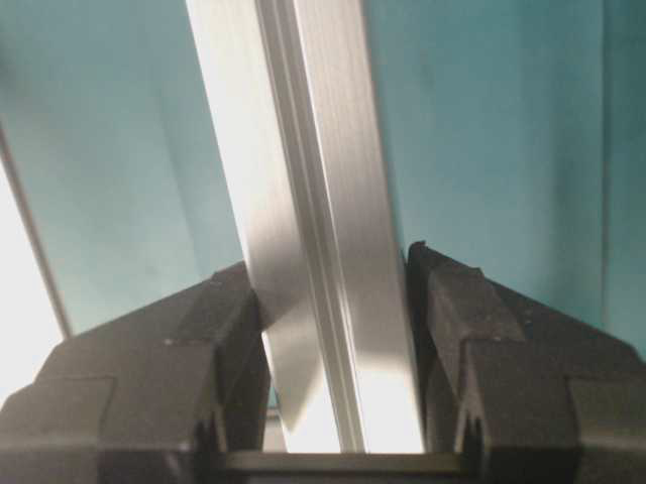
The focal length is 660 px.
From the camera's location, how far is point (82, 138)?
0.50 m

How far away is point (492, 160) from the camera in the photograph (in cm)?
50.0

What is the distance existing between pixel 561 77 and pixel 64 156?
37.6 cm

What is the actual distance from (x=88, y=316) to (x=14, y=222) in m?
0.10

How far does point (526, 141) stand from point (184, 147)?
10.26 inches

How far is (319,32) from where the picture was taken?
112mm

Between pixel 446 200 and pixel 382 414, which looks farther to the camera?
pixel 446 200

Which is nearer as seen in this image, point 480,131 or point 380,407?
point 380,407

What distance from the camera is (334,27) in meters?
0.11

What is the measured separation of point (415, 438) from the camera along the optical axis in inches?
5.37

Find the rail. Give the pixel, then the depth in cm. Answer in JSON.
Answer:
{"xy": [303, 202], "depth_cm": 12.2}

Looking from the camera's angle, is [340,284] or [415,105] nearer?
[340,284]

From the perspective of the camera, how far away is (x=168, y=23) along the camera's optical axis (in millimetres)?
473

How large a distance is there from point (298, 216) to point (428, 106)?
15.47 inches

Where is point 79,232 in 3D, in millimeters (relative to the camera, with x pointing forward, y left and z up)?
(528, 193, 15)

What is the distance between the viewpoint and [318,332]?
130mm

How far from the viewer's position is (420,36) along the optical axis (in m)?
0.47

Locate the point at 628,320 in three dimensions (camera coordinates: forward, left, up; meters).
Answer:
(0.533, -0.252, -0.056)
